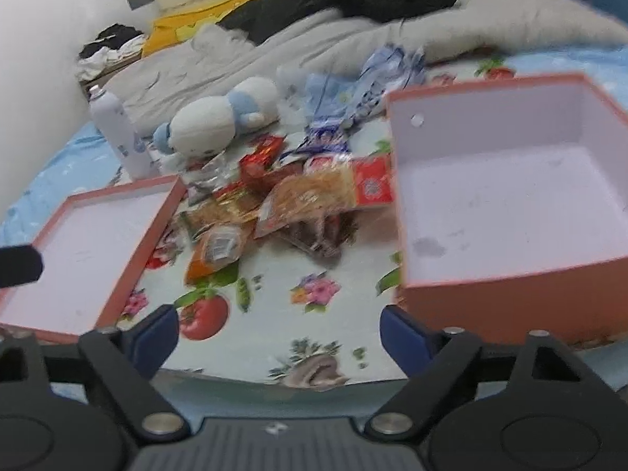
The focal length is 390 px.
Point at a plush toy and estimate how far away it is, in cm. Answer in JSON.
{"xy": [209, 123], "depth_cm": 69.3}
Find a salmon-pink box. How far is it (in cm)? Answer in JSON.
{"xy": [539, 208], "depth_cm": 41.3}
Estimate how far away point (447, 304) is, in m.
0.255
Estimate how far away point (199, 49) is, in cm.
117.2
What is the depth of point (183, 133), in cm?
70.3
